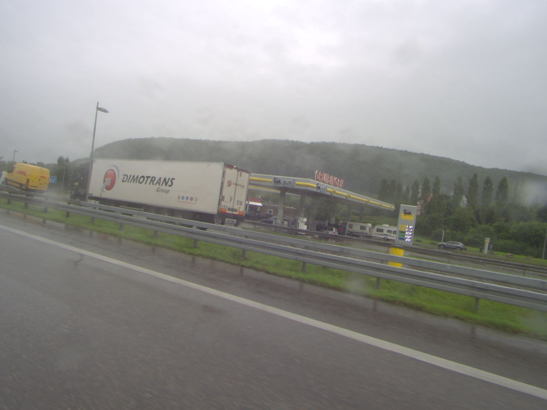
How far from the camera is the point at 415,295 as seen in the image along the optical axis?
7.56 metres

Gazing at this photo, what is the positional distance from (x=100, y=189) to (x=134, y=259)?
2038 cm

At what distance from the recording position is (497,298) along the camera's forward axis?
653cm

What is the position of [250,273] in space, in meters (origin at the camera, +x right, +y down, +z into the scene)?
(-0.60, 1.72, 8.76)

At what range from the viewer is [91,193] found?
26284mm

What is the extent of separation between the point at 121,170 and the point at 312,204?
98.3 feet

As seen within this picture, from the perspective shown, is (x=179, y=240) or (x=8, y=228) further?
(x=179, y=240)

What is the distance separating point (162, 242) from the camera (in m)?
11.2

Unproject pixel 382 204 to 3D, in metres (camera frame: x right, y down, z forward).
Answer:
(18.22, -0.06, 56.74)

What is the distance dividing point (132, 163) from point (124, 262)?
59.7ft

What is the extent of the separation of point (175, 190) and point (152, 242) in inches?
421

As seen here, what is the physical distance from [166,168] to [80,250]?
46.9 feet

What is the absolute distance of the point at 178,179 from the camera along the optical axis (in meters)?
21.3

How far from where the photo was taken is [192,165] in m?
20.8

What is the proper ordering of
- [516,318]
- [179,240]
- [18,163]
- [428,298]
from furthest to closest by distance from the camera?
[18,163], [179,240], [428,298], [516,318]

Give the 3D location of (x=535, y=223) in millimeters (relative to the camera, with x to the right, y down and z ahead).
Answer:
(61570, 4324, 79329)

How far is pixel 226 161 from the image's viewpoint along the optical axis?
1961 cm

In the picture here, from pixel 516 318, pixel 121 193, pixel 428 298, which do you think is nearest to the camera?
pixel 516 318

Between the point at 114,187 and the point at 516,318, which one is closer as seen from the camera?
the point at 516,318

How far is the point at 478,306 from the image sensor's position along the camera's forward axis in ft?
23.0

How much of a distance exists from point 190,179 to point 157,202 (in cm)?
318

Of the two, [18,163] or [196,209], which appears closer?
[196,209]

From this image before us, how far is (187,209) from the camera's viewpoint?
20.7 m
